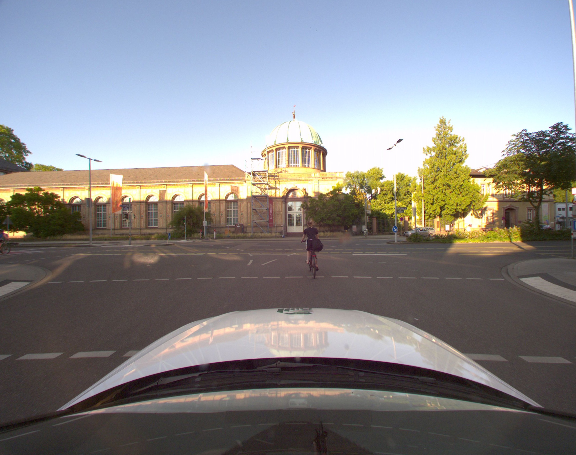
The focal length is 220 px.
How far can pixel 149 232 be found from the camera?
3844 cm

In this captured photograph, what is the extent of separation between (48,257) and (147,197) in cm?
2832

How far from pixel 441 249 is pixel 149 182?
145 ft

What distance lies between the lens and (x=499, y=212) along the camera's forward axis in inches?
1481

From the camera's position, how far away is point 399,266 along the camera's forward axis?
8511mm

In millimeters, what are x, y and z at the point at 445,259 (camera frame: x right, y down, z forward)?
(7285, 1564, 10252)

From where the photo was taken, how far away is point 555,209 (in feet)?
133

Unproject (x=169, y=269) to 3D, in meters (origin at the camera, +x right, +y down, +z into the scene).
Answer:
(-5.00, 1.74, 8.75)

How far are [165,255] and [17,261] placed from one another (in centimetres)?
771

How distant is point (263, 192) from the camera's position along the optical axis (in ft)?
120

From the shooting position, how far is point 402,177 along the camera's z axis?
64.8 metres

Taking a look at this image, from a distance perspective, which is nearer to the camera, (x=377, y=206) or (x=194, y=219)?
(x=194, y=219)

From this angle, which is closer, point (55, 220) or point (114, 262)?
point (114, 262)

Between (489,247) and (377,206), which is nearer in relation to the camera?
(489,247)

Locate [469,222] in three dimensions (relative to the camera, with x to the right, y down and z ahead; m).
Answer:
(30.50, -0.61, 37.14)

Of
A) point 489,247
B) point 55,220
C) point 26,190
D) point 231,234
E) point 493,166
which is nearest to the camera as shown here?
point 489,247

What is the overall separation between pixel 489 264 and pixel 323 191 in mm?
28328

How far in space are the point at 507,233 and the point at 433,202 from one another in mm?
18450

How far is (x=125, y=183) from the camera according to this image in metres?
39.0

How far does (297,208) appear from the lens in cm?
3660

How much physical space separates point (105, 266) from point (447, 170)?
43.1 m

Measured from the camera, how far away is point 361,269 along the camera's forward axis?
313 inches

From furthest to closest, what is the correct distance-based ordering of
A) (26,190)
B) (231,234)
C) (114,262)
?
(26,190)
(231,234)
(114,262)
